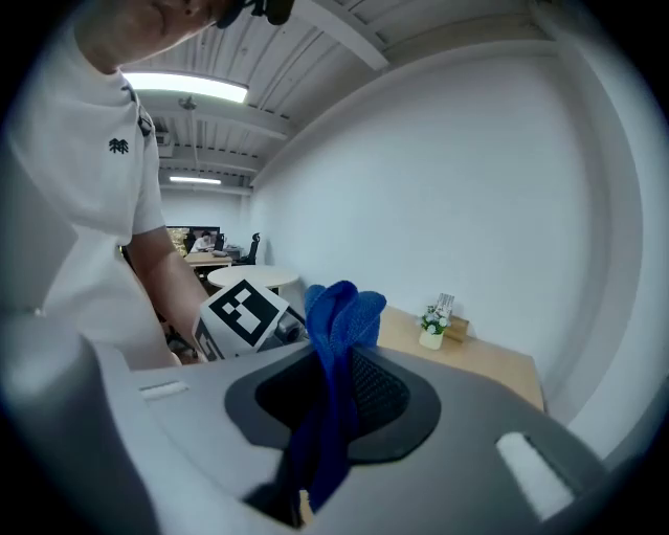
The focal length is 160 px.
Which is nearest the camera out of the spot at pixel column 229, row 155 and the spot at pixel column 366, row 176? the spot at pixel column 366, row 176
Which is nearest the camera out of the spot at pixel column 309, row 243 and the spot at pixel column 282, row 262? the spot at pixel column 309, row 243
Which is nearest the camera out of the spot at pixel column 215, row 349 and the spot at pixel column 405, row 155? the spot at pixel column 215, row 349
Tell me how far into the scene the spot at pixel column 456, row 291 sits, measured from the camera. 29.2 inches
